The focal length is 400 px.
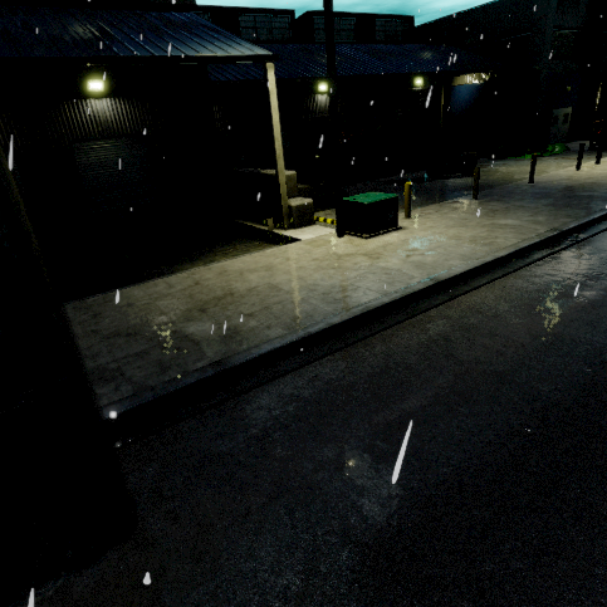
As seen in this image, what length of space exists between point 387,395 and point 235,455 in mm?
2250

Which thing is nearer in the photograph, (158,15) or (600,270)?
(600,270)

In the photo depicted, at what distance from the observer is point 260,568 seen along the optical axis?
355 cm

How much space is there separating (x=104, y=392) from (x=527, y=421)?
18.9 ft

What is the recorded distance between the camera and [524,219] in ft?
41.4

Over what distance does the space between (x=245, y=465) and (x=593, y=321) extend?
20.9 feet

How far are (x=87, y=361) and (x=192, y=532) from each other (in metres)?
4.09

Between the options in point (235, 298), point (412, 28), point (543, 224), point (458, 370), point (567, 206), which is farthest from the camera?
point (412, 28)

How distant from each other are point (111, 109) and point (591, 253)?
56.6ft

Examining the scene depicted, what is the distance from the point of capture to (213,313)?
8.18 meters

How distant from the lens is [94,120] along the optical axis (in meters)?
15.9

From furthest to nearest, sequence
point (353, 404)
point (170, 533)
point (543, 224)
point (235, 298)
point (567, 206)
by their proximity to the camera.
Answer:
point (567, 206) → point (543, 224) → point (235, 298) → point (353, 404) → point (170, 533)

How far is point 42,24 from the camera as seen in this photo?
12.2 metres

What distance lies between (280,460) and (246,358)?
2.02 m

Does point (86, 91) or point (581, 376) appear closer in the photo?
point (581, 376)

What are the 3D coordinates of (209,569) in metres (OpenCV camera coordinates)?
(-0.86, 2.42, 3.57)

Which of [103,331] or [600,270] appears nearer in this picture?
[103,331]

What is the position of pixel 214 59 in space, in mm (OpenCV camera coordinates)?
(-2680, -7237, 12073)

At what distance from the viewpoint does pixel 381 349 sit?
681 centimetres

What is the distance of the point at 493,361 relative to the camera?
6.23m

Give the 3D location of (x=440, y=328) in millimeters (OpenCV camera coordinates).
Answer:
(2452, 470, 7310)

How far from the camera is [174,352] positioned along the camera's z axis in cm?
681

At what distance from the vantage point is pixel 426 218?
1396cm
